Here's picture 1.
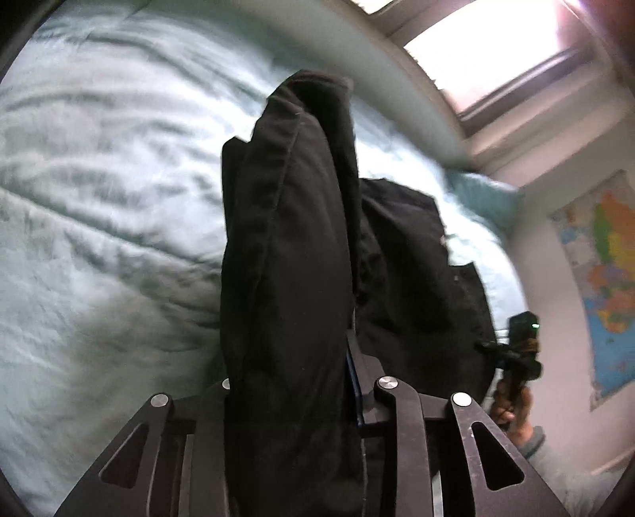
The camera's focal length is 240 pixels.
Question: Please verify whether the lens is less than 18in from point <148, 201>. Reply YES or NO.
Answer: YES

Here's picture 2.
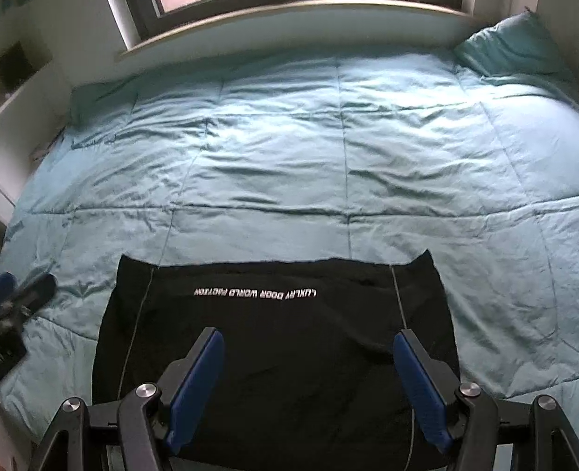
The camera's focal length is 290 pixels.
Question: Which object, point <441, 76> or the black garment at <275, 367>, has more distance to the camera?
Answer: point <441, 76>

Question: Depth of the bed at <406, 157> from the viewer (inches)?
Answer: 22.5in

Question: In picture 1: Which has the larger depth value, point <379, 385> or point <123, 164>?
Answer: point <123, 164>

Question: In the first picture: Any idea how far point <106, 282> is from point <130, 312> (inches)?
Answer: 1.5in

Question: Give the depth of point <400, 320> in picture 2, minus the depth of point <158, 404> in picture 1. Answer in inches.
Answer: 10.5in

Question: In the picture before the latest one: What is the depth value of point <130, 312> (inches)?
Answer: 6.9in

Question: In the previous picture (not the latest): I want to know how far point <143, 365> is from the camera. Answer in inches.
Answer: 6.6in

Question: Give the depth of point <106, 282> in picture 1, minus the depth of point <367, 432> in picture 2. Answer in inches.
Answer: -3.4in

